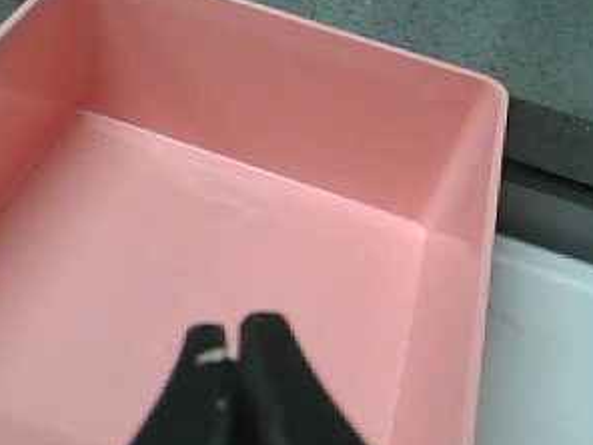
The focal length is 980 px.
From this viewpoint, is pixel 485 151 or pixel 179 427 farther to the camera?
pixel 485 151

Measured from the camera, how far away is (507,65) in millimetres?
526

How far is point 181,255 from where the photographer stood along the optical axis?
49.1 cm

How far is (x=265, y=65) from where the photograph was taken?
1.680ft

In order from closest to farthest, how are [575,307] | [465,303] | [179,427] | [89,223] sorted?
[179,427]
[465,303]
[89,223]
[575,307]

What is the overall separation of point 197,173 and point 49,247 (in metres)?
0.102

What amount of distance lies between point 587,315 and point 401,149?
0.426 ft

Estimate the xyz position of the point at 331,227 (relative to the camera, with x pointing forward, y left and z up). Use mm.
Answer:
(533, -19, -3)

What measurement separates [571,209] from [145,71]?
245 millimetres

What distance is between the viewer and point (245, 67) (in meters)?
0.516

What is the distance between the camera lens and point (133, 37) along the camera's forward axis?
0.521 metres

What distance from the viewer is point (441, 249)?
1.595 feet

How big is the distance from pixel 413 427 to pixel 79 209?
20.3 centimetres

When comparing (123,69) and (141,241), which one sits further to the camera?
(123,69)

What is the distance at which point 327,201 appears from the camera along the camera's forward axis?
54.7cm

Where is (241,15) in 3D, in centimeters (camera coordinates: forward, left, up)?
(49.8, 2.8, 10.7)

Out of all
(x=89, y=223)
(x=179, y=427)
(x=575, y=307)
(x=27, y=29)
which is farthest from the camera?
(x=575, y=307)

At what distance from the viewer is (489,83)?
1.616 ft

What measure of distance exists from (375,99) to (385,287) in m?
0.097

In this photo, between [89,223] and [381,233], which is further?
[381,233]

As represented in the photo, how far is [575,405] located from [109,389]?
22.0 centimetres

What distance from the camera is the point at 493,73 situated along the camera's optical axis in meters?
0.515

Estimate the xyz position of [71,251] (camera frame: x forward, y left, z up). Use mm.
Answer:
(476, 110, -14)
